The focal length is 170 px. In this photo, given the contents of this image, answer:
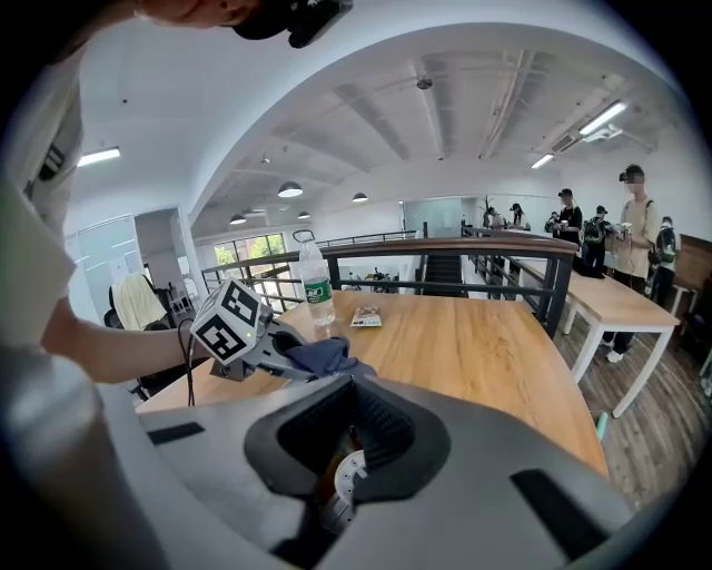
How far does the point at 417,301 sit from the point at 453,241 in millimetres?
320

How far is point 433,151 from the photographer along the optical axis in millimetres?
4054

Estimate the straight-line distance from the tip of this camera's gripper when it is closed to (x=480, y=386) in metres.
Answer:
0.332

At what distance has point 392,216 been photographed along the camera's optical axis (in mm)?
5578

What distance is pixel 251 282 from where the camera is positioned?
1.785 m

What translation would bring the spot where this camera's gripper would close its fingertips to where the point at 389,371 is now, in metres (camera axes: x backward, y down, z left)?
(-0.252, 0.129, -0.085)

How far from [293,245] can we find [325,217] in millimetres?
1721

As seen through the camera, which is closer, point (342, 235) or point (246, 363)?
point (246, 363)

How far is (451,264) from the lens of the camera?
4.898m

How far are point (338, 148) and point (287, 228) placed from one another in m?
3.503

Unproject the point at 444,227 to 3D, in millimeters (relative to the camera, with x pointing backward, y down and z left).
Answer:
(-5119, -2172, -3012)

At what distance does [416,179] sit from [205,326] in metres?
6.285

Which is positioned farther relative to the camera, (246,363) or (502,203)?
(502,203)

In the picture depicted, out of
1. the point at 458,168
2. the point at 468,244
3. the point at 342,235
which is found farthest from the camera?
the point at 342,235

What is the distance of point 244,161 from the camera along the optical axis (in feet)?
9.411

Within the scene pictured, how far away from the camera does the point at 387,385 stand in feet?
0.292

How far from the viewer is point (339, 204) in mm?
5960

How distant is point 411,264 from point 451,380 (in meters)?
4.333

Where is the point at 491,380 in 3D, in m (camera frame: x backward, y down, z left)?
(-0.270, 0.185, -0.283)

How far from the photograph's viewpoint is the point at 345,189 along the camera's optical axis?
222.49 inches

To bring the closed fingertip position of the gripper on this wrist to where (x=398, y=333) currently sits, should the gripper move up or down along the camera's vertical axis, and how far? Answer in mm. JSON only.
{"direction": "down", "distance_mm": 74}

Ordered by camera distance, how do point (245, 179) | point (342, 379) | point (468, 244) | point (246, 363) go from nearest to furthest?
point (342, 379) < point (246, 363) < point (468, 244) < point (245, 179)

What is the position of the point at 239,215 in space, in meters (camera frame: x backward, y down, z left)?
(-4.285, -2.332, 3.547)

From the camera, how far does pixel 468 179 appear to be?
13.553 ft

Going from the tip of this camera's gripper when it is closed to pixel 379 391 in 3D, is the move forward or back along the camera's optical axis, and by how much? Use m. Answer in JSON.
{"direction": "back", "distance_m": 0.023}

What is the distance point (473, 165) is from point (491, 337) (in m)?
6.261

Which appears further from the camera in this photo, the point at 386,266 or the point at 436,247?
the point at 386,266
